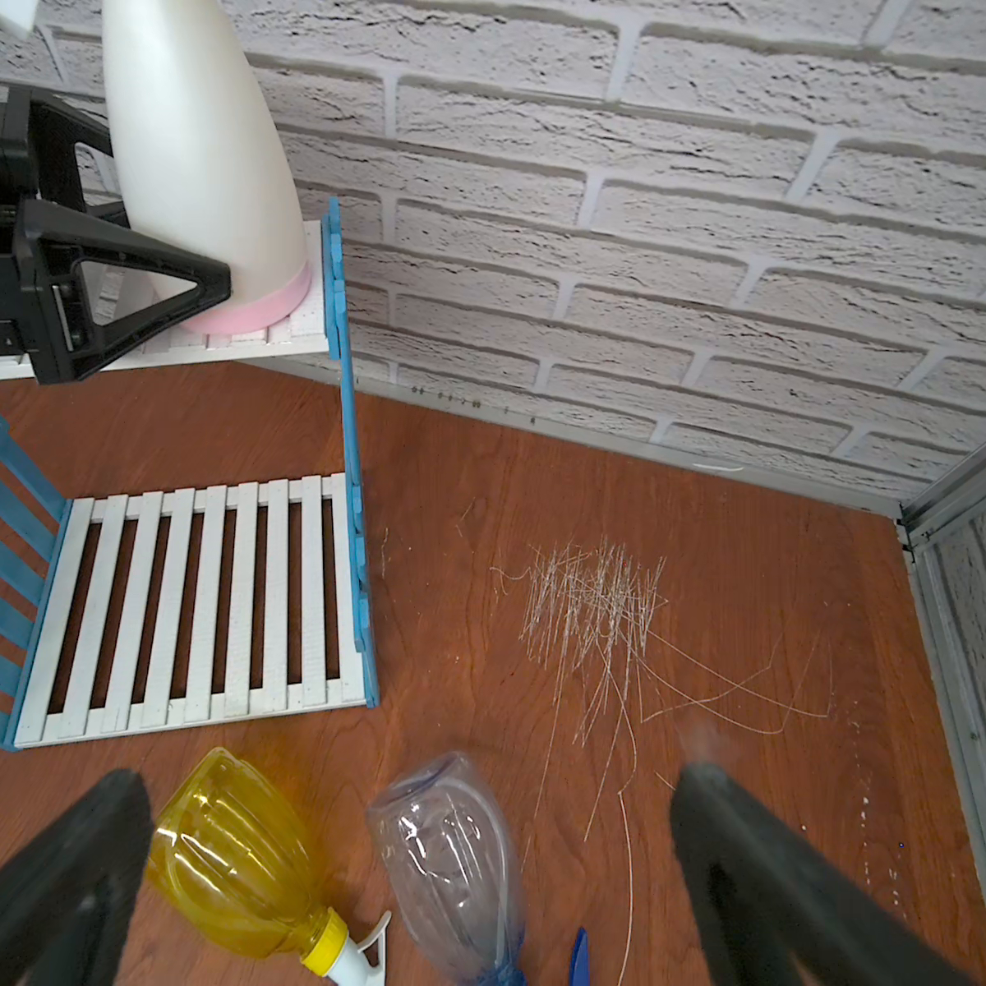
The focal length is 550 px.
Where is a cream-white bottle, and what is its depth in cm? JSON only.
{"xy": [200, 155], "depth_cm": 23.8}
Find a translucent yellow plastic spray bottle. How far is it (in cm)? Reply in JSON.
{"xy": [232, 857], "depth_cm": 34.6}
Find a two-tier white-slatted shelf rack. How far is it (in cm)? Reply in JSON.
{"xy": [2, 683], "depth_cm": 43.2}
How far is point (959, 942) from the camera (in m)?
0.390
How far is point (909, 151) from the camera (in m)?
0.379
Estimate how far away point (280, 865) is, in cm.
35.4
